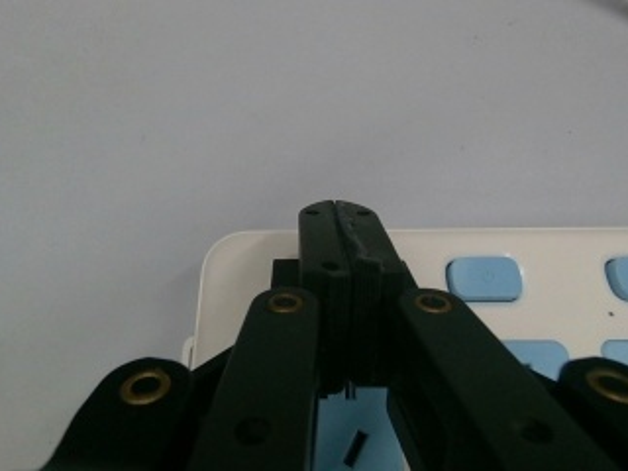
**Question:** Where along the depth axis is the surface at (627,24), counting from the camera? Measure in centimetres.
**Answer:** Its depth is about 19 centimetres.

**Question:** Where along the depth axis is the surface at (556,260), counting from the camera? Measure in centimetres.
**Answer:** Its depth is about 11 centimetres.

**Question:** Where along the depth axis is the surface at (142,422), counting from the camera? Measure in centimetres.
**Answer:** Its depth is about 5 centimetres.

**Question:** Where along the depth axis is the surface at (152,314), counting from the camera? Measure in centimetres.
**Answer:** Its depth is about 14 centimetres.

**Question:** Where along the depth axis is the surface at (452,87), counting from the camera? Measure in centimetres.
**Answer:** Its depth is about 18 centimetres.

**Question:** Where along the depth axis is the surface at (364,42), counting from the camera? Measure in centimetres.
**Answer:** Its depth is about 19 centimetres.

